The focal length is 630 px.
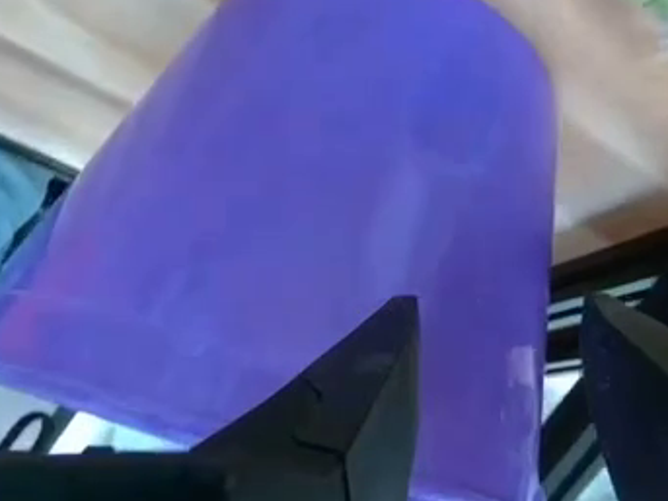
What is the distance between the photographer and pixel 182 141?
14.3 cm

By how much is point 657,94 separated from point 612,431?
0.121 metres

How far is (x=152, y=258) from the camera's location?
13.0cm

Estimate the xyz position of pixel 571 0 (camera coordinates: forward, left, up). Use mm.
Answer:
(151, -61, 64)

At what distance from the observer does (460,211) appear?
5.63 inches

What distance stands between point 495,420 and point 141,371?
70 millimetres

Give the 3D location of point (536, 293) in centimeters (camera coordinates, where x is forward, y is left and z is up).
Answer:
(15.3, -5.1, -1.1)

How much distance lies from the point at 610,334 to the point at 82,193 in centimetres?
11.5

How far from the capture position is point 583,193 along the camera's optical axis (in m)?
0.223

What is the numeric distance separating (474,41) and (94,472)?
144 millimetres

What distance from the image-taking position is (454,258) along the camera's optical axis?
0.456 feet

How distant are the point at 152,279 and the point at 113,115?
0.181 metres

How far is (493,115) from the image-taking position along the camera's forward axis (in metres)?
0.155

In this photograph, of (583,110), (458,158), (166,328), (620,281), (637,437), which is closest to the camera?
(637,437)

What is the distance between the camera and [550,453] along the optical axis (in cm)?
23.9

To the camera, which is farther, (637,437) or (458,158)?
(458,158)

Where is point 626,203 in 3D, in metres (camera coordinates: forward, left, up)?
(0.220, -0.108, 0.017)

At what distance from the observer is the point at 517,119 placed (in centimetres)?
15.9

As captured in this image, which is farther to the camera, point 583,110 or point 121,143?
point 583,110

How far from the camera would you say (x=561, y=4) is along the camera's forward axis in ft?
0.502

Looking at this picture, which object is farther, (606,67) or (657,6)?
(606,67)

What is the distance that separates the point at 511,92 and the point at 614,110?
43 millimetres

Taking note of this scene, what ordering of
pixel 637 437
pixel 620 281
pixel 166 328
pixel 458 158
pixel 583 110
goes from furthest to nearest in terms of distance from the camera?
1. pixel 620 281
2. pixel 583 110
3. pixel 458 158
4. pixel 166 328
5. pixel 637 437
